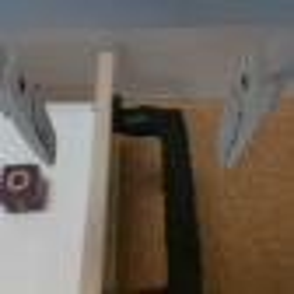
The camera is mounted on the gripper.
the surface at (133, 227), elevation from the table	0.00 metres
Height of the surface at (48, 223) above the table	0.12 metres
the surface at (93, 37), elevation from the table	0.12 metres
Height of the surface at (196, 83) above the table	0.03 metres
